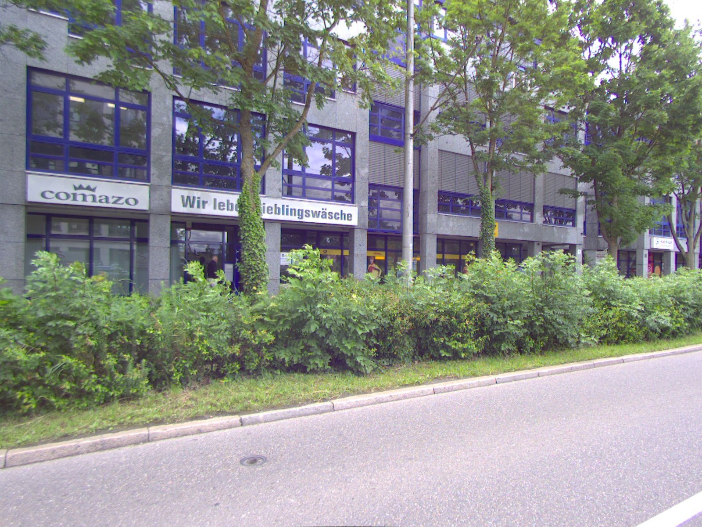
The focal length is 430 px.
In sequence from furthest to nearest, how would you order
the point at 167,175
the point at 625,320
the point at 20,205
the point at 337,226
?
the point at 337,226
the point at 167,175
the point at 20,205
the point at 625,320

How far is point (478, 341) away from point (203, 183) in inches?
427

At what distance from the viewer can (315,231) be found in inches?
764

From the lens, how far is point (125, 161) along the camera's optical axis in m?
13.2

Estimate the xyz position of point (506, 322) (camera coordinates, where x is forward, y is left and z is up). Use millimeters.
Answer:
(7046, -2531, -919)

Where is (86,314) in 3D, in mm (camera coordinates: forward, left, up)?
(4535, 2777, -510)

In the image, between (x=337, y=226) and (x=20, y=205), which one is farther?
(x=337, y=226)

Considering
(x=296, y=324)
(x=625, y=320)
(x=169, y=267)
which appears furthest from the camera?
(x=169, y=267)

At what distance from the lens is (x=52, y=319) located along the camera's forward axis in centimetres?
423

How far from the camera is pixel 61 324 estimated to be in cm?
426

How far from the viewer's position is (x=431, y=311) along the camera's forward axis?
680 cm

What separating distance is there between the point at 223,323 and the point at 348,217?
39.5ft

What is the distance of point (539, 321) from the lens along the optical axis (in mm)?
7992

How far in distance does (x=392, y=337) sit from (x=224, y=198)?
32.1 feet

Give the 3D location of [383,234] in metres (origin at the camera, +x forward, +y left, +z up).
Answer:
(21.32, -1.61, 1.39)

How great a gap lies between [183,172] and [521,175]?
55.5 feet

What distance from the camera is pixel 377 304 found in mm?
6388

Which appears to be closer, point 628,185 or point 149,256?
point 149,256

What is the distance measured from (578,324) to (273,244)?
10.4m

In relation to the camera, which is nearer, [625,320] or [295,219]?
[625,320]

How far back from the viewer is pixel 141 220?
16146mm

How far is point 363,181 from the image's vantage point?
1756 centimetres

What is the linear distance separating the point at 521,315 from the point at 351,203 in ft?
34.2
